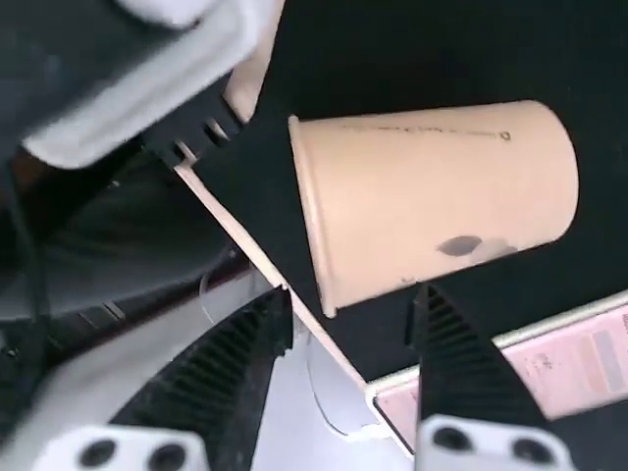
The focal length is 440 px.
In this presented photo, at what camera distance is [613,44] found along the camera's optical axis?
17.4 centimetres

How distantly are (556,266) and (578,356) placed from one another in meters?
0.07

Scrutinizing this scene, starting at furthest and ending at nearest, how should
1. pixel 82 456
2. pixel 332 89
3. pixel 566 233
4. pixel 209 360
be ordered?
pixel 566 233
pixel 332 89
pixel 209 360
pixel 82 456

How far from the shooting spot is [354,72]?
0.580 ft

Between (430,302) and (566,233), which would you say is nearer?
(430,302)

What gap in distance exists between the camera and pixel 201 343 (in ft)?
0.34

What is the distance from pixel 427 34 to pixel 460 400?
0.14 m

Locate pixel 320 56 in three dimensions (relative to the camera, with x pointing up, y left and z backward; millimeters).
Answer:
(67, -5, -173)

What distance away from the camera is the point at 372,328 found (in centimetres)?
26.0

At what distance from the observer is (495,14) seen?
0.542 feet

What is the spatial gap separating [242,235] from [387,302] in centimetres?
9.1

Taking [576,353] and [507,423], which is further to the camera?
[576,353]

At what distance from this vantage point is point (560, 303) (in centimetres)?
24.8

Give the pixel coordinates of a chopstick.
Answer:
[245, 245]

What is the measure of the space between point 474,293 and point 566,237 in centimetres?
5.3

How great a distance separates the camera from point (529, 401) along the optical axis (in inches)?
3.35

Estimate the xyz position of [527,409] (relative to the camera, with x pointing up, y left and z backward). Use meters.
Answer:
(-0.034, -0.041, -0.084)

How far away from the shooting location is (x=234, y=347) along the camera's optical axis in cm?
10.5
